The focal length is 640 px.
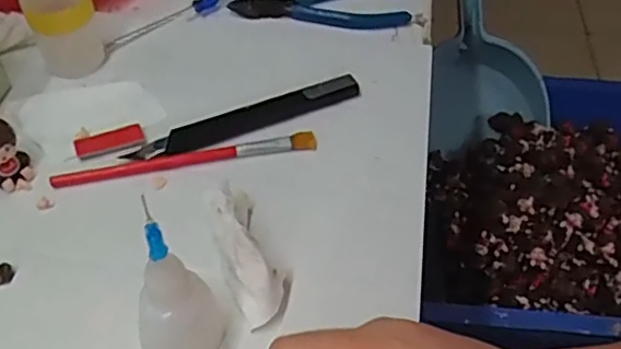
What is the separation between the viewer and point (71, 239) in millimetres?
322

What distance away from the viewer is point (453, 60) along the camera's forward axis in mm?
842

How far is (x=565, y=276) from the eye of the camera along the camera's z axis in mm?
689

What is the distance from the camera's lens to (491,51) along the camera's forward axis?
81.1 cm

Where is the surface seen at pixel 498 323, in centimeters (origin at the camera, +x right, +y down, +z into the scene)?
(18.3, 14.5, 61.9)

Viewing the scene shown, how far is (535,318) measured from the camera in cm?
61.3

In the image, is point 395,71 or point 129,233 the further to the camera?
point 395,71

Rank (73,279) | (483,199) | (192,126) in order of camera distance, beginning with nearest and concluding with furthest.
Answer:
(73,279), (192,126), (483,199)

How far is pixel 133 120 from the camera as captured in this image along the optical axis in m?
0.374

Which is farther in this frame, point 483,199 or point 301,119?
point 483,199

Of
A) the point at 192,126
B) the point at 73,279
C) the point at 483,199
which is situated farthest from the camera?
the point at 483,199

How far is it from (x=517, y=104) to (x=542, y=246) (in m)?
0.214

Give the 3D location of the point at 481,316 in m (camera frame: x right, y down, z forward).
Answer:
(0.167, 0.139, 0.619)

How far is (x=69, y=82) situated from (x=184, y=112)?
0.077m

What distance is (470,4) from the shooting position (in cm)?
80.2

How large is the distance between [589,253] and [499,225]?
0.103 m

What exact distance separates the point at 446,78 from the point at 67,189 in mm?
605

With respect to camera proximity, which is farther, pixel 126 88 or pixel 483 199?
pixel 483 199

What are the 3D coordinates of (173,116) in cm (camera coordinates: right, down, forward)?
(-8.1, -3.4, 38.3)

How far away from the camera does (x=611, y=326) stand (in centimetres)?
60.6

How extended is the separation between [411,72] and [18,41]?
0.255m

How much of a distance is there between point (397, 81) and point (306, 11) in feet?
0.306

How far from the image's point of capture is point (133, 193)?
340 mm
